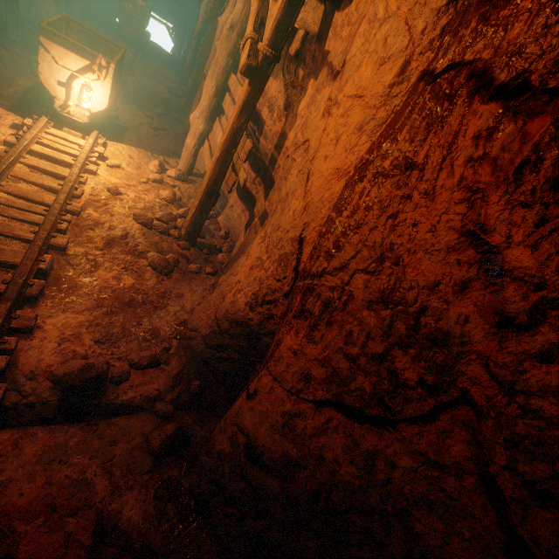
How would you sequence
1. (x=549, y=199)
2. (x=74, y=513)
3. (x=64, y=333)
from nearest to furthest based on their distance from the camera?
1. (x=549, y=199)
2. (x=74, y=513)
3. (x=64, y=333)

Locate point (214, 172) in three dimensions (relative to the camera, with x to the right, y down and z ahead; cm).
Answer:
(-94, -154, 402)

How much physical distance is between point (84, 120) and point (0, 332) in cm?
444

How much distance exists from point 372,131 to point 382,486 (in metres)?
2.37

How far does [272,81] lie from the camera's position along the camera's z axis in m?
4.29

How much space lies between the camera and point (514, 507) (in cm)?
115

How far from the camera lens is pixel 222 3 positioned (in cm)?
733

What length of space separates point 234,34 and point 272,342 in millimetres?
5442

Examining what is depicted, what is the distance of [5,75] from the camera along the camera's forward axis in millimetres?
5477

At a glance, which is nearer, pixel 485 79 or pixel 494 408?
pixel 494 408

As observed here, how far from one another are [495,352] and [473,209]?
0.67 metres

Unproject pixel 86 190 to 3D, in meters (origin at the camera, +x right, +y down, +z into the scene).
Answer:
(-3.04, -1.40, 4.42)

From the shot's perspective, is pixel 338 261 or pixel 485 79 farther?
pixel 338 261

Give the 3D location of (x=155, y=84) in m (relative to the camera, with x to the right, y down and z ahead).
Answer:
(-4.58, -7.23, 10.35)

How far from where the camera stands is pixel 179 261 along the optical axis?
14.4 ft

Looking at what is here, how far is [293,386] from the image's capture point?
2.05 m

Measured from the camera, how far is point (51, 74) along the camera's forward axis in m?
4.60

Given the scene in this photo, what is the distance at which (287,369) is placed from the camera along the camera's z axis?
211 centimetres

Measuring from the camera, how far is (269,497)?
187 cm

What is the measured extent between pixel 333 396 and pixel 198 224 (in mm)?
3553

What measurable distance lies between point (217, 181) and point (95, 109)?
10.1ft

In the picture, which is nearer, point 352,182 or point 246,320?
point 352,182

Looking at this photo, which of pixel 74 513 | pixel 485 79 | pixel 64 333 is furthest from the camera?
pixel 64 333
